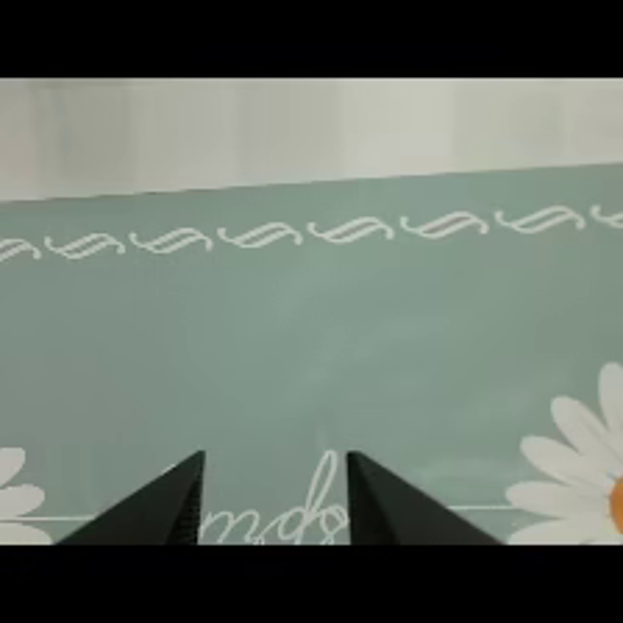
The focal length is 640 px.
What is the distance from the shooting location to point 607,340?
0.843 ft

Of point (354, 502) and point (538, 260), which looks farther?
point (538, 260)

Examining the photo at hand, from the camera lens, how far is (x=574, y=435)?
26.5cm

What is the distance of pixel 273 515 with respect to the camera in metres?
0.283

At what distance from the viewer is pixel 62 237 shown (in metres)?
0.268

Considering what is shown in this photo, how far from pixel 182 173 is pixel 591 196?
161mm

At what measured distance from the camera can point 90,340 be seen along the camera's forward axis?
27.5 cm

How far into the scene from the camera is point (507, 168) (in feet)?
0.816

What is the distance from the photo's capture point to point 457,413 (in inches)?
10.55

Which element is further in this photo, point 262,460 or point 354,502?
point 262,460

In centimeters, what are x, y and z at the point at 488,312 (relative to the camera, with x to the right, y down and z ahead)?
(8.8, -1.4, 25.9)

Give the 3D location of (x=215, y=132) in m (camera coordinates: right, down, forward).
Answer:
(-0.022, -0.086, 0.255)

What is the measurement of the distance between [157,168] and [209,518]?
0.153 meters

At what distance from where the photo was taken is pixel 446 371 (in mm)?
265

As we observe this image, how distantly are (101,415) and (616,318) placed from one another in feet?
0.715

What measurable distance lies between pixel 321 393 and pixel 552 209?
0.117 metres

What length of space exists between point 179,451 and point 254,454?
0.109 ft

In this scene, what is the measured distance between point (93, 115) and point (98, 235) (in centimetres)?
4.8

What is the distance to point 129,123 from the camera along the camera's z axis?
257 millimetres

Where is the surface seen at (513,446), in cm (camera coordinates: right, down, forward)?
(10.2, 4.2, 26.8)
